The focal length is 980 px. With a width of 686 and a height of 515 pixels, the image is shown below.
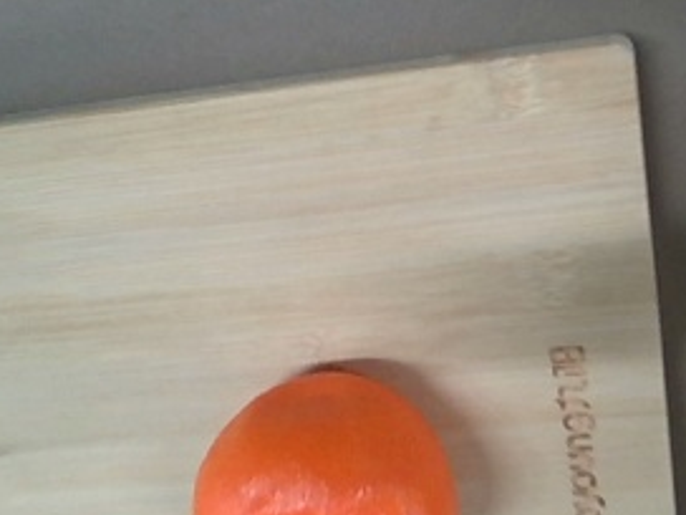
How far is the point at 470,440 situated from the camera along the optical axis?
0.301m

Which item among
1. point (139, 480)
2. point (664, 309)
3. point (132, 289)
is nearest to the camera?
point (664, 309)

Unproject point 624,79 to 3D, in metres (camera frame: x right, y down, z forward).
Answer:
(0.073, -0.046, 0.249)

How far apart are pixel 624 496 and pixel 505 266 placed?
85 mm

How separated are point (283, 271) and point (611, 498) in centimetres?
12.4

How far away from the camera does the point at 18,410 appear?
1.104 feet

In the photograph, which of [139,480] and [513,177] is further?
[139,480]

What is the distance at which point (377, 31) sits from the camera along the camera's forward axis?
10.74 inches

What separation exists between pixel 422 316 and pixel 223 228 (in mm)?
64

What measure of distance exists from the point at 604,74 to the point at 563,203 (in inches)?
1.45

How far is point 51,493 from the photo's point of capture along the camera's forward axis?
0.348m

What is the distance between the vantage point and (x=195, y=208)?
293mm

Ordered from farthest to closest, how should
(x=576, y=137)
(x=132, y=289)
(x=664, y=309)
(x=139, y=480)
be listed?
(x=139, y=480) > (x=132, y=289) > (x=664, y=309) > (x=576, y=137)

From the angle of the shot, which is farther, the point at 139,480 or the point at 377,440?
the point at 139,480

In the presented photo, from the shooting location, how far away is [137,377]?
321 mm

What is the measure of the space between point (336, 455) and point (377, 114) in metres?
0.092

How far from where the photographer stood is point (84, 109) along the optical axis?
11.68 inches

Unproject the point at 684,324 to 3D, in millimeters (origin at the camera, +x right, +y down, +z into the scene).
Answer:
(102, 20, 283)

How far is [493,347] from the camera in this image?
0.287 m

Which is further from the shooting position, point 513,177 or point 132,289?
point 132,289

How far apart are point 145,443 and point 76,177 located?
0.091 metres

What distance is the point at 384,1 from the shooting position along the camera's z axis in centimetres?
26.9

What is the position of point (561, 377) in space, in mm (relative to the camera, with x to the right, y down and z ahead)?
(65, 36, 286)
